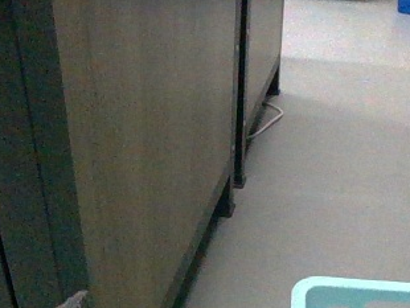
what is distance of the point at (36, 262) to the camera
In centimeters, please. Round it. 39 cm.
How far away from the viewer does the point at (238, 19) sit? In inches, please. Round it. 41 in.
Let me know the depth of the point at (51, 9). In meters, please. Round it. 0.35 m.
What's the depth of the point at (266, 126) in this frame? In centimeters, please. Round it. 155 cm.
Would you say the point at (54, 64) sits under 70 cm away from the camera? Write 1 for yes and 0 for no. 1
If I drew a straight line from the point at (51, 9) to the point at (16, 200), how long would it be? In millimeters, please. 127 mm.
